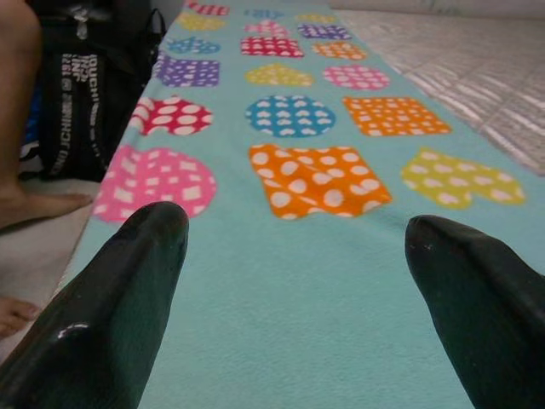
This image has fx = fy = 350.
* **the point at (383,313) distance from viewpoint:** 243mm
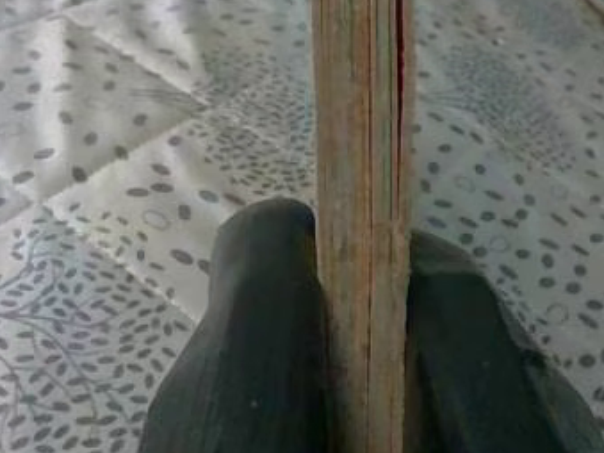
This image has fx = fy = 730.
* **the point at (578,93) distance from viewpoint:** 436mm
